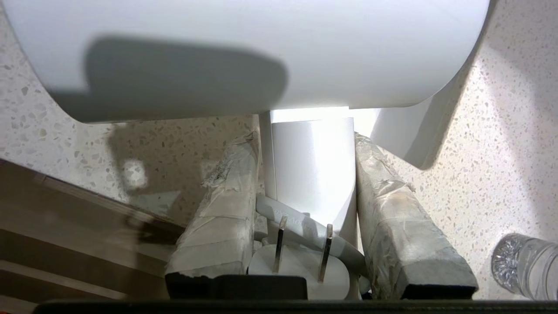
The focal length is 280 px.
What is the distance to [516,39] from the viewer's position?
13.41 inches

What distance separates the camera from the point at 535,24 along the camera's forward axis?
35.1cm

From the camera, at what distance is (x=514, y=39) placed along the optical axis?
1.112 ft

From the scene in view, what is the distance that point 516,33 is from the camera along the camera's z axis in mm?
340

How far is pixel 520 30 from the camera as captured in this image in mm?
342

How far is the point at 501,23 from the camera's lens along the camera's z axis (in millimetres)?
332

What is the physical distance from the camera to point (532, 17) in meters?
0.35
